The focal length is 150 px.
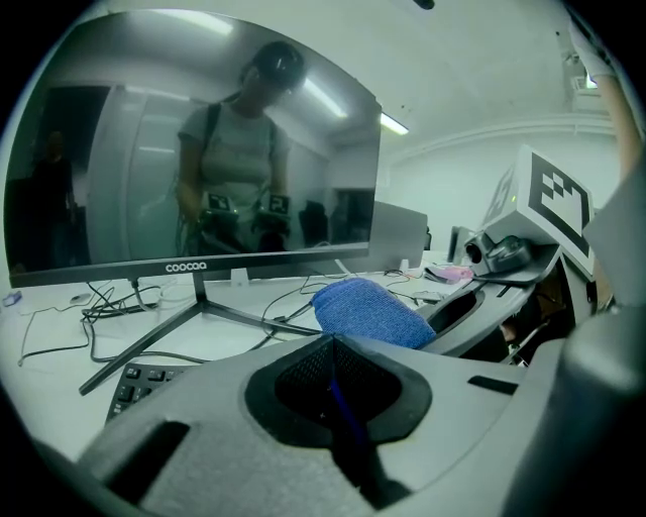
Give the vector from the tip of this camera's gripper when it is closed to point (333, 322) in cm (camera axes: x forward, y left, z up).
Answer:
(0.3, 0.4, 0.3)

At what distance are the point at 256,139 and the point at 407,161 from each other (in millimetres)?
4006

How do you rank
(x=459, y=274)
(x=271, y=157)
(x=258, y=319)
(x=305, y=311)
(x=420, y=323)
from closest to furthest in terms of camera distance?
1. (x=420, y=323)
2. (x=271, y=157)
3. (x=258, y=319)
4. (x=305, y=311)
5. (x=459, y=274)

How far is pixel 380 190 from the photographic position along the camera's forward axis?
3441 mm

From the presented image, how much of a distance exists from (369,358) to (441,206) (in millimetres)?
3393

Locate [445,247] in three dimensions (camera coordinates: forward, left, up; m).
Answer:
(2.486, -2.225, 0.197)

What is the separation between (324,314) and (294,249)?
0.393 feet

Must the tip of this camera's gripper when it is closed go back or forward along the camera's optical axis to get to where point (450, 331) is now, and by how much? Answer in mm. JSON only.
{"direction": "back", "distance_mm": 32}

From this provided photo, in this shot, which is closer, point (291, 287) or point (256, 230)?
point (256, 230)

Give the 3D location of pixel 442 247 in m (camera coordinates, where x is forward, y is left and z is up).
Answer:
(2.537, -2.193, 0.200)

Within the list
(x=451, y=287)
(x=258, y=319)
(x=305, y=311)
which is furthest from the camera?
(x=451, y=287)

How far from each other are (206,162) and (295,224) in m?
0.13

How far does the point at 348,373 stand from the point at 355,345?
2.0 cm

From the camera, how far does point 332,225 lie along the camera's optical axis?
0.823ft

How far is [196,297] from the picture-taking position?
19.2 cm

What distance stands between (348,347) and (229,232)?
0.17m

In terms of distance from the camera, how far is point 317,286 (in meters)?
0.38

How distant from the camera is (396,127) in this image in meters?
2.01

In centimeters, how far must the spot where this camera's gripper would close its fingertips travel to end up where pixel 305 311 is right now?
16.5

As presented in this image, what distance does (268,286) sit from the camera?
35.2 centimetres

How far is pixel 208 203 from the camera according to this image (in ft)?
0.44

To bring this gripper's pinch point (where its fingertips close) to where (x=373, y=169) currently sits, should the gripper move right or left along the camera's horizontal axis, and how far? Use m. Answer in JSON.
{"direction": "right", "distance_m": 0.085}

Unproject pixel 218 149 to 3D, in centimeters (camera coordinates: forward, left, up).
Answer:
(12.4, 12.0, 11.8)

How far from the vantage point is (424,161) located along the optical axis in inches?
102.94

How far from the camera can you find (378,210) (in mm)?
463

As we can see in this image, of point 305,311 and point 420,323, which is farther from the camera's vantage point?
point 305,311

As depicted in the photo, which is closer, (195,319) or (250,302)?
(195,319)
